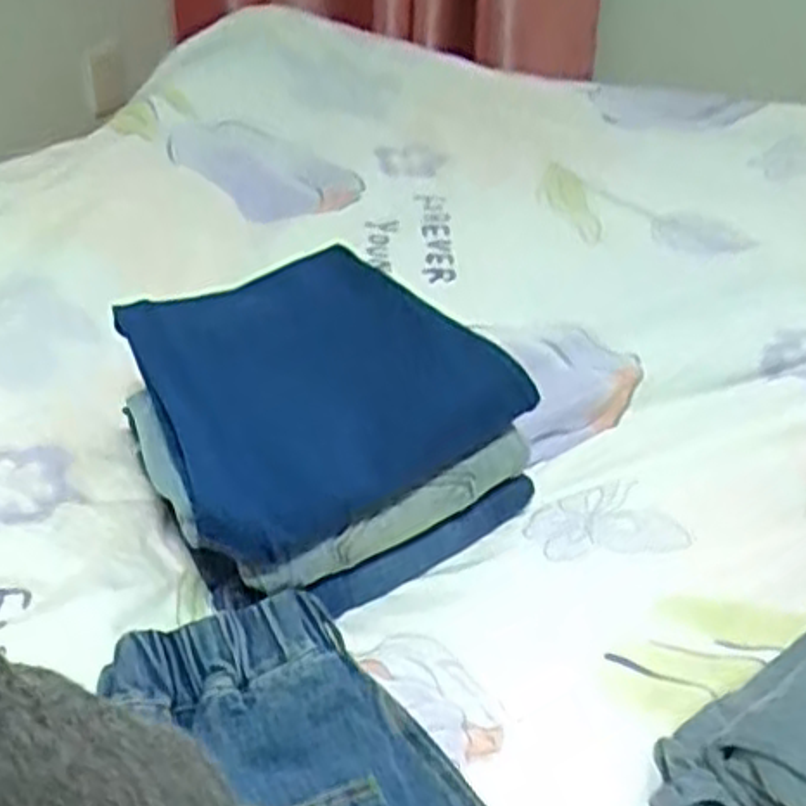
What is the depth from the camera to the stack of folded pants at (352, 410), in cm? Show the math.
Opposite edges: (125, 404), (538, 404)
Actual size across the view ~ 26.7 cm
Size in pixels = 538 - 125 = 413 px
Focal length ~ 1020 px
Distance from the camera = focal length * actual size / size in pixels = 1020 * 26.7 / 413 = 65.9 cm
